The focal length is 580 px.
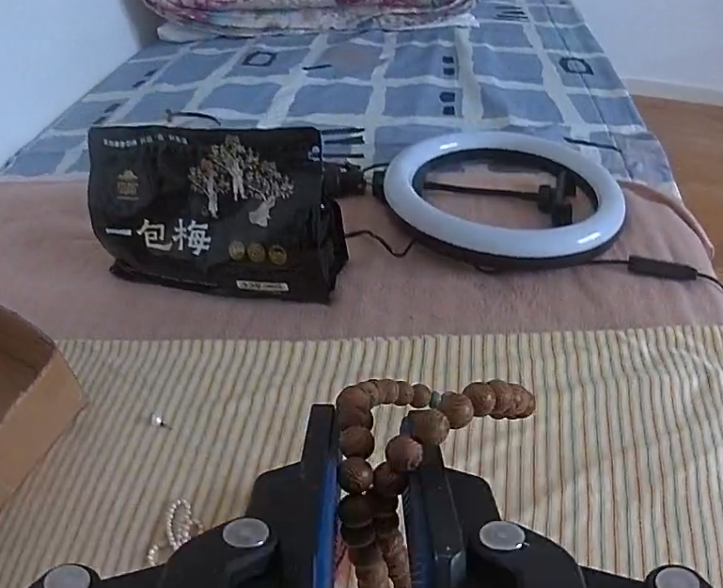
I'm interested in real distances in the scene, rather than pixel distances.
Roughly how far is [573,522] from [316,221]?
0.963ft

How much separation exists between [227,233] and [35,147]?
1.973ft

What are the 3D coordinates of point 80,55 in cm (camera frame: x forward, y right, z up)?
(98.5, -56.1, 46.9)

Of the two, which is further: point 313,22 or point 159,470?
point 313,22

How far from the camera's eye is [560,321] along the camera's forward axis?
18.38 inches

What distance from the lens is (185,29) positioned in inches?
45.00

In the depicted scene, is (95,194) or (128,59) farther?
(128,59)

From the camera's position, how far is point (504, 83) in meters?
0.883

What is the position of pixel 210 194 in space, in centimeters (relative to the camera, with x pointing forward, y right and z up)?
(48.1, -13.0, 8.5)

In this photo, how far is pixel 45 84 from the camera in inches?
35.46

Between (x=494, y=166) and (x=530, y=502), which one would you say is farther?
(x=494, y=166)

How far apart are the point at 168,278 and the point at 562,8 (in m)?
1.178

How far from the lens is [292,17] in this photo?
111.3 cm

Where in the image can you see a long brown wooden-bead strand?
(385, 494)

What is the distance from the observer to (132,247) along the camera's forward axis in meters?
0.517

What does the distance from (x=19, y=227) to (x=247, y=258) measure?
0.363 m

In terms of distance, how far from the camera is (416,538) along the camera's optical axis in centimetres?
8.2

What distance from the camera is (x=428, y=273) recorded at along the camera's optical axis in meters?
0.524
